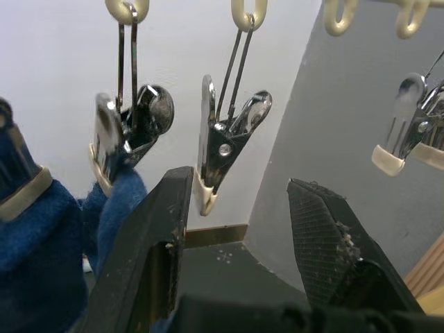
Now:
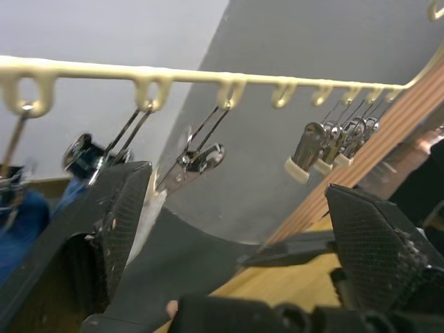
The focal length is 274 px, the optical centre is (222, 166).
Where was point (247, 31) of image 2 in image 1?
[335, 56]
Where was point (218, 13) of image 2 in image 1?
[303, 46]
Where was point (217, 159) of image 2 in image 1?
moved
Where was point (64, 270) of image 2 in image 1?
on the gripper
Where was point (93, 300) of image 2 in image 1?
on the gripper
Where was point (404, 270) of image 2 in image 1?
on the gripper
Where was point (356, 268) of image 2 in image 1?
on the gripper
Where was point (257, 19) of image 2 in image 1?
[344, 42]
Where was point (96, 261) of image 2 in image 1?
on the gripper
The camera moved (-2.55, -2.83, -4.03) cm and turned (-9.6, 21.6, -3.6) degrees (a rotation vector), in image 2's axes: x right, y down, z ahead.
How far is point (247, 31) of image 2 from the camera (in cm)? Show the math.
In image 1: (335, 56)
Lens distortion: small
Without the rotation = (335, 56) rotated by (9.6, -21.6, 3.6) degrees = (238, 15)
Parallax in y = 15 − 31 = -16 px
Pixels from centre = 15 − 166 = -151 px
Depth = (focal length × move down − pixels from centre × move ahead) / parallax = (274 × (-2.83) − (-151) × (-4.03)) / (-16) = (-775.42 − 608.53) / (-16) = -1383.95 / (-16) = 86.5 cm
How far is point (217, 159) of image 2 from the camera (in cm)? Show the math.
In image 1: it moved, so can't triangulate
Estimated depth ≈ 28.1 cm
